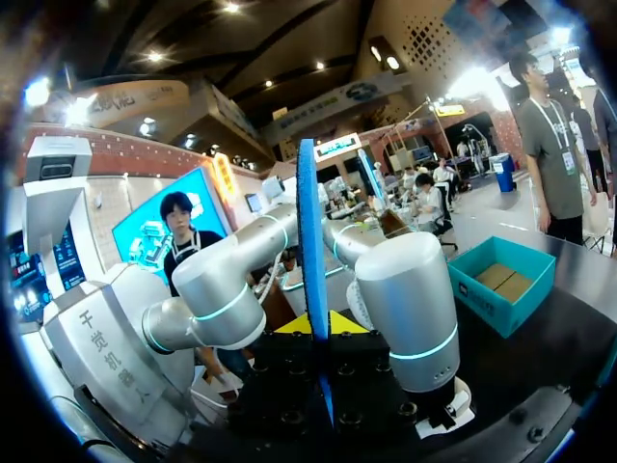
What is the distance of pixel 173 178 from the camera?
2.92m

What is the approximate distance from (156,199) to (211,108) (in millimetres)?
3722

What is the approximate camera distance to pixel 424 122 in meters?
5.18

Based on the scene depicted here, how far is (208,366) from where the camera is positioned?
58.05 inches

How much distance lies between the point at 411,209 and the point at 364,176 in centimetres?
85.7

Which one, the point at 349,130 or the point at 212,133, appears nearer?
the point at 212,133

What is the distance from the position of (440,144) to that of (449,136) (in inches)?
18.37

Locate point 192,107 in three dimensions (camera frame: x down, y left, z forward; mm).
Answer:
(-2922, 2934, 3166)

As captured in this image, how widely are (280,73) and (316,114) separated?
1890mm

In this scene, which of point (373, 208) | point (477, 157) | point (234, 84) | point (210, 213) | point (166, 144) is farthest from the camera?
point (477, 157)

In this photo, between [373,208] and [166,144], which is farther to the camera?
[166,144]

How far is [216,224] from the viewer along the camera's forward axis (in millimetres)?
1261

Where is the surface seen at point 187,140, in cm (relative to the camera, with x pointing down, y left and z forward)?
(-219.7, 306.2, 346.6)

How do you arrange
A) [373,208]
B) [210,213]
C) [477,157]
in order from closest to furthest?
[210,213], [373,208], [477,157]

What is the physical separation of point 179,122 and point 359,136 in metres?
5.34

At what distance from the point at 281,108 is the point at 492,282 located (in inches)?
284.81

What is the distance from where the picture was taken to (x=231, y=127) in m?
4.26

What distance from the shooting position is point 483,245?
0.67 meters

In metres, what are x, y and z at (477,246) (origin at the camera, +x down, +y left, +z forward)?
(0.039, -0.652, 0.672)

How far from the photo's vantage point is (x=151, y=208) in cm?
112.3

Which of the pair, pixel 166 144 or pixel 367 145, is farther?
pixel 367 145

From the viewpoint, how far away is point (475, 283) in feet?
1.66

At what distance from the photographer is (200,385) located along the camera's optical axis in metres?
0.76
